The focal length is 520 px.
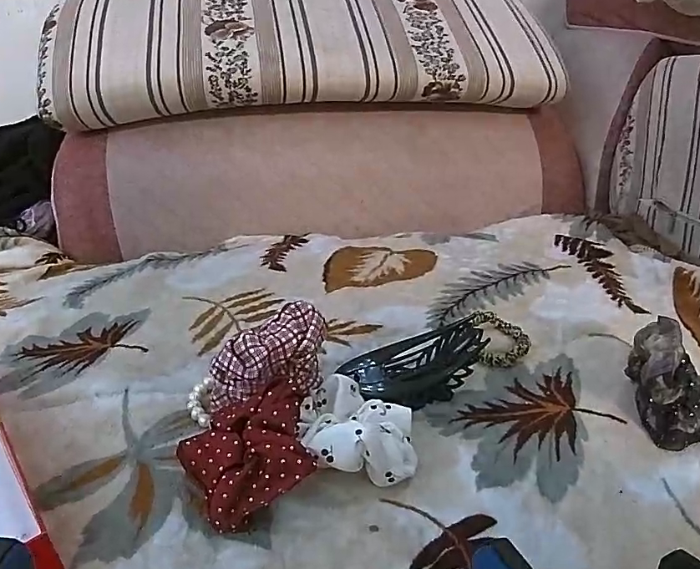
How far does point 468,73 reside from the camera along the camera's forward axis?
0.648 meters

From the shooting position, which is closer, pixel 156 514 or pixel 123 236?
pixel 156 514

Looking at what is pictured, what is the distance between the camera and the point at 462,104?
71.6cm

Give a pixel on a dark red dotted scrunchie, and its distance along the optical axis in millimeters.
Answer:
(251, 457), 238 millimeters

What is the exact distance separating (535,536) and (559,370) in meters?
0.177

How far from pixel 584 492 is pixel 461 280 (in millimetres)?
297

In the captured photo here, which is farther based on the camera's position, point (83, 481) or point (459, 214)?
point (459, 214)

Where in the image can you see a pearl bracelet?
(198, 407)

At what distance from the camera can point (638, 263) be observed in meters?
0.572

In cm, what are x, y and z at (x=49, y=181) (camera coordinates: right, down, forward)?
(-44.9, -18.1, 69.0)

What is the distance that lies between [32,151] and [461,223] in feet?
2.201

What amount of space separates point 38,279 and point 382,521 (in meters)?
0.532

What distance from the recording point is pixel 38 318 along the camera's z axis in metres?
0.453

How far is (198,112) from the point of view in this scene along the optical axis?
0.652 meters

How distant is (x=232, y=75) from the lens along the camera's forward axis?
23.46 inches

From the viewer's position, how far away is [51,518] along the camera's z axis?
0.231m

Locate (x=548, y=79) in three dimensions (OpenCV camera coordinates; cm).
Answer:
(29.7, -30.8, 67.6)

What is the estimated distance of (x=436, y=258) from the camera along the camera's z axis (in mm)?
594

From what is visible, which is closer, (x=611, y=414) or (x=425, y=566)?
(x=425, y=566)

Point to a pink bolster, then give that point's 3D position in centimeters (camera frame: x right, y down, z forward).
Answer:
(309,185), at (-5.1, -13.3, 68.3)

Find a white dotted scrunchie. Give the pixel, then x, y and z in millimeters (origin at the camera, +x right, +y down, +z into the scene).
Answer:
(363, 440), at (8, 80, 256)

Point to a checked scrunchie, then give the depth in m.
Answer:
[271, 353], 0.287 m
